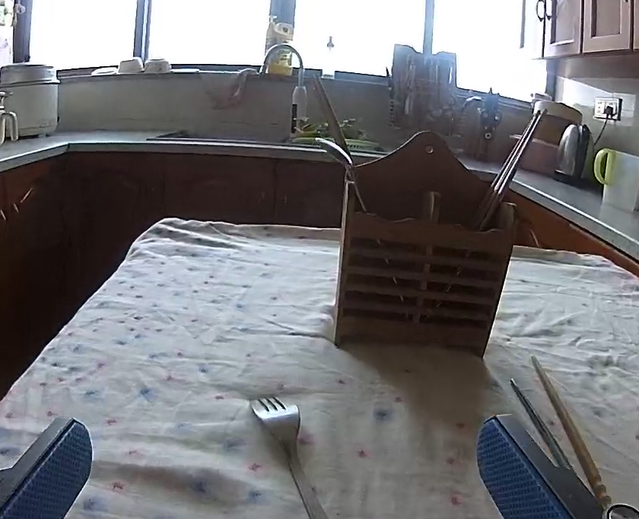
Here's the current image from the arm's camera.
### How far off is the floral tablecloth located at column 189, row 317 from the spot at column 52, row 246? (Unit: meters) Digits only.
1.201

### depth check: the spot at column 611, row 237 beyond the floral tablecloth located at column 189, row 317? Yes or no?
yes

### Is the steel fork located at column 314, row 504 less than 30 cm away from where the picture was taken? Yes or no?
yes

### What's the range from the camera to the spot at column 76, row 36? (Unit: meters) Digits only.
1.923

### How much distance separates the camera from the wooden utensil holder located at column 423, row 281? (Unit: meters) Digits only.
0.387

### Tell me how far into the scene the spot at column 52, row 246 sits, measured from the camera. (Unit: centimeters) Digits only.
135.6

